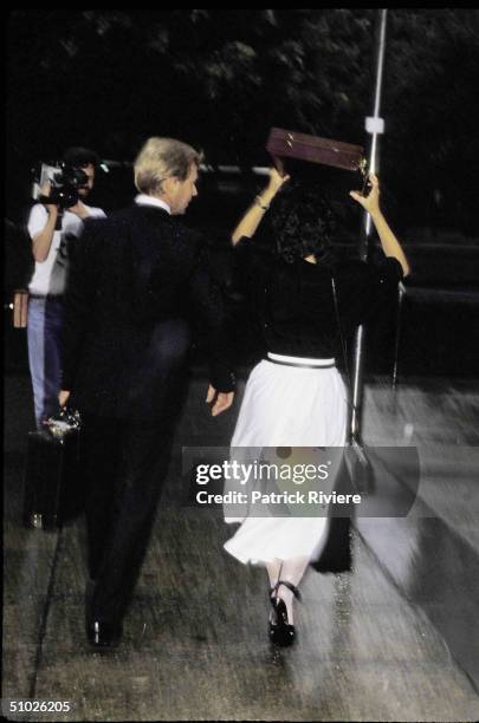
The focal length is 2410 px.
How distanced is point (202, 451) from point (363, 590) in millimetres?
5693

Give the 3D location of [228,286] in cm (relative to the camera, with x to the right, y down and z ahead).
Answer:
(-4, -29, 942)

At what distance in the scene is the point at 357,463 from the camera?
44.3ft

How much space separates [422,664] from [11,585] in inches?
83.2

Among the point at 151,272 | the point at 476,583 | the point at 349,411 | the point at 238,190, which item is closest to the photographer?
the point at 151,272

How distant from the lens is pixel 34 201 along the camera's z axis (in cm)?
1292

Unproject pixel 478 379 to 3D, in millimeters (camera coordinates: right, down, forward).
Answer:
(2587, 199, 26062)

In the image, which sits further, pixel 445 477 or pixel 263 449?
pixel 445 477

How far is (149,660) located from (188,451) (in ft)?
19.0

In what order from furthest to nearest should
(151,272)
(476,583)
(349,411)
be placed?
(349,411)
(476,583)
(151,272)

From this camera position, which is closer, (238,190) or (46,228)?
(46,228)

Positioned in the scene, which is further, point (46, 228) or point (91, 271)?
point (46, 228)

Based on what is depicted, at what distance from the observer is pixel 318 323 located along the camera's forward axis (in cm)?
909

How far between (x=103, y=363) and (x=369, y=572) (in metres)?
2.71

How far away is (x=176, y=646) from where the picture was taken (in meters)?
8.84

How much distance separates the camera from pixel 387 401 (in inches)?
870

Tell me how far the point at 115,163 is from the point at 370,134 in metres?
20.5

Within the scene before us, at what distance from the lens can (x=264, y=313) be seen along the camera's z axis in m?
9.18

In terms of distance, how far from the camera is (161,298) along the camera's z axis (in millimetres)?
8586

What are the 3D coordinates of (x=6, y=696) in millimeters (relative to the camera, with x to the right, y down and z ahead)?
(-752, 1082, 7770)

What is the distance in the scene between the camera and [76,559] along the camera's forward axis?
10.9 meters

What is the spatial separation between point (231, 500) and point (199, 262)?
1.42 m

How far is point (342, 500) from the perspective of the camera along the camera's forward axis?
981cm
